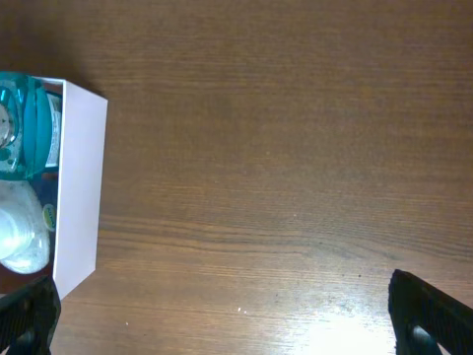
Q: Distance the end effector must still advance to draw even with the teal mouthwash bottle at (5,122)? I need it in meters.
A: about 0.128 meters
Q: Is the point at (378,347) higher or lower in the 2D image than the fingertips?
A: lower
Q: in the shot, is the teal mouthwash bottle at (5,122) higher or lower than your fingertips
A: higher
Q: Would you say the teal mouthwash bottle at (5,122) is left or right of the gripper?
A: left
